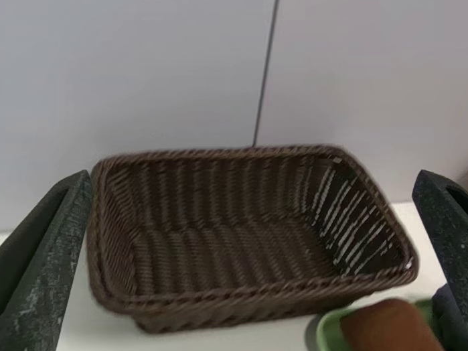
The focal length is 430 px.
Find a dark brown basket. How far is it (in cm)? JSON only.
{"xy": [244, 234], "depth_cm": 52.8}
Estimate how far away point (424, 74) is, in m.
0.480
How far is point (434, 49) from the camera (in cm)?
46.1
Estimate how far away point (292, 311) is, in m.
0.432
